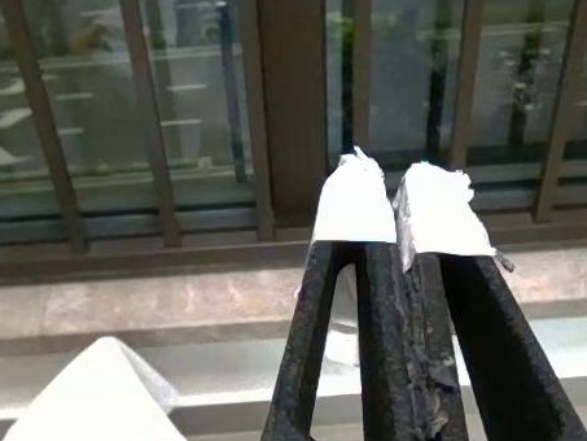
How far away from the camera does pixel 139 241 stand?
1.148 metres

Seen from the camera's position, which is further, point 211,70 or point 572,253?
point 572,253

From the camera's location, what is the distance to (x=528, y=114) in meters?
1.057

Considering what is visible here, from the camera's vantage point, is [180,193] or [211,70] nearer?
[211,70]

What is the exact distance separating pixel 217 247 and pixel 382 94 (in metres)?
0.305

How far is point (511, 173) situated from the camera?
112.7 centimetres

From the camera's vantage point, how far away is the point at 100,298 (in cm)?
114.4

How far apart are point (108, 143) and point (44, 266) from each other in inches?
7.83

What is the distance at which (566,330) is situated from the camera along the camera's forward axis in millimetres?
1171

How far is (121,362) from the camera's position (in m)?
0.968

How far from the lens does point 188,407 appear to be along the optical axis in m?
1.256

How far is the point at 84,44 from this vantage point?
3.179 feet

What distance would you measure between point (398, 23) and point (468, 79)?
110mm

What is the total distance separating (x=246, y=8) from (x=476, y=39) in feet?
0.859

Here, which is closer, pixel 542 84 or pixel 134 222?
pixel 542 84

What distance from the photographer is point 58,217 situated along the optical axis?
44.75 inches

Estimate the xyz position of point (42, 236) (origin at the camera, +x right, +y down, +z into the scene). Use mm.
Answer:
(-340, 21, 1154)

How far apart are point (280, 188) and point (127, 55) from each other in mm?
262

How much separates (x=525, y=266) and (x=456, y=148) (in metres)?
0.205

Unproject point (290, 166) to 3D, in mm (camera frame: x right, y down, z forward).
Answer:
(-2, -70, 1083)

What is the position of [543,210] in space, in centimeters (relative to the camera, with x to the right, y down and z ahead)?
(33.7, -1.4, 112.0)
